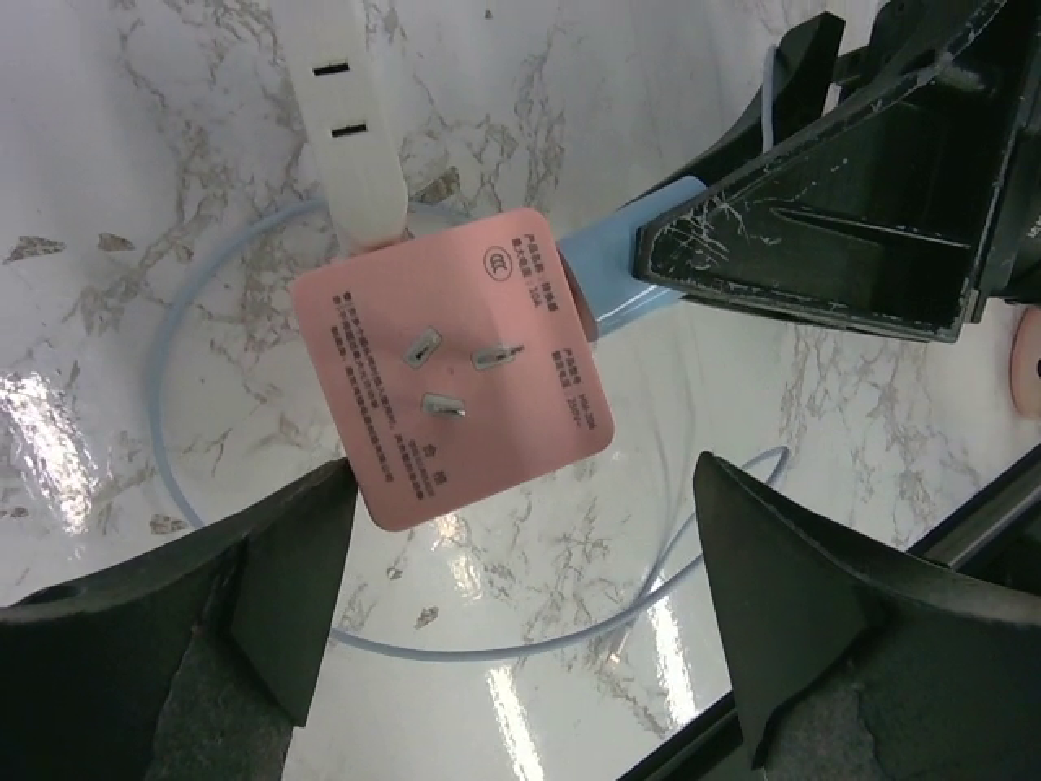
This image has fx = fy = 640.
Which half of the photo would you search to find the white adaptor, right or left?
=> Left
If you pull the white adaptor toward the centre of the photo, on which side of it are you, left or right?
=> Right
